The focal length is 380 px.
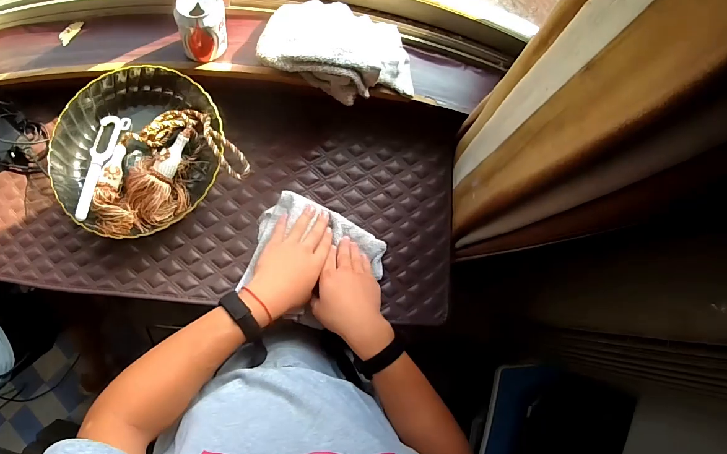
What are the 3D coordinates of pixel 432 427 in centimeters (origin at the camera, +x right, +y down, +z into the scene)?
(9.5, 23.9, 41.3)

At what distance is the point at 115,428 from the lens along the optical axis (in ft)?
0.900

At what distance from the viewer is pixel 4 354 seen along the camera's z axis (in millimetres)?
456

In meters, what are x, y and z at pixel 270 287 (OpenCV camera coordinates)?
(-0.113, 0.074, 0.449)

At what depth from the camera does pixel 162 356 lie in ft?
1.134

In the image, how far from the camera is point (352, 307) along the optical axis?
46.8 cm

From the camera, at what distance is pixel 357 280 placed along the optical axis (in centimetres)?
50.7

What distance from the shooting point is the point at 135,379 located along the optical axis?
0.317 metres

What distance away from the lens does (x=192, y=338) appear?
37.4cm

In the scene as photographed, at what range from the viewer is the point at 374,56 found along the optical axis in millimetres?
496

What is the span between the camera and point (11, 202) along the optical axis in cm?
43.4

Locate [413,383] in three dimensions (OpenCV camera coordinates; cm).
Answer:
(6.7, 18.7, 43.5)

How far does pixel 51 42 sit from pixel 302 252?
0.545 m
